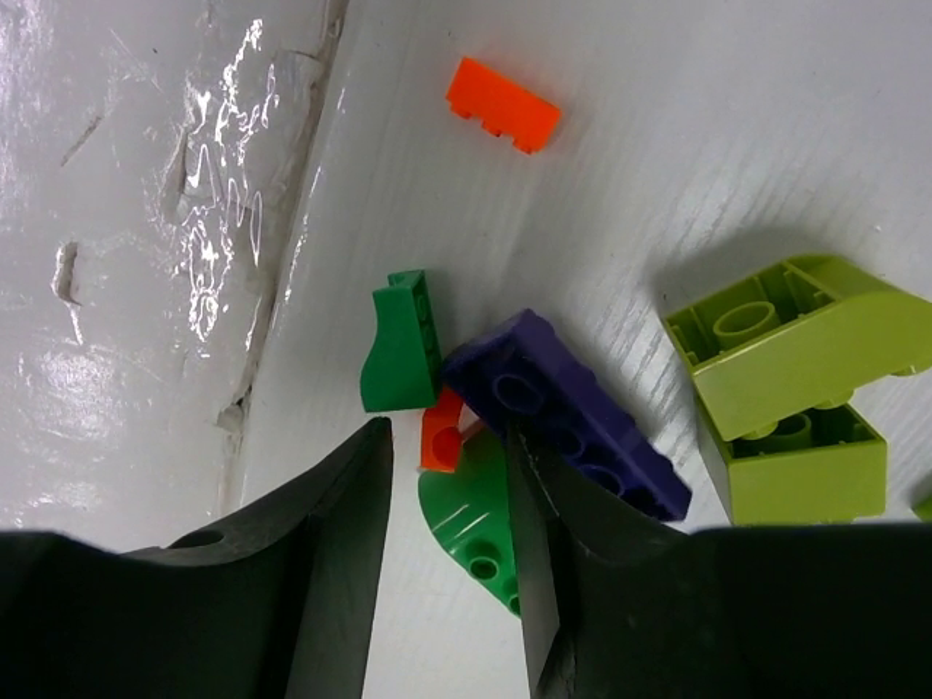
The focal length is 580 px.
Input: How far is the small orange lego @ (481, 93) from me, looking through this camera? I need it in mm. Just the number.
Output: 123
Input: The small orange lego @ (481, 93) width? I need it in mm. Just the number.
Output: 11
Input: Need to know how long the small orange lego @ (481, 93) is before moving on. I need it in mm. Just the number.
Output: 24
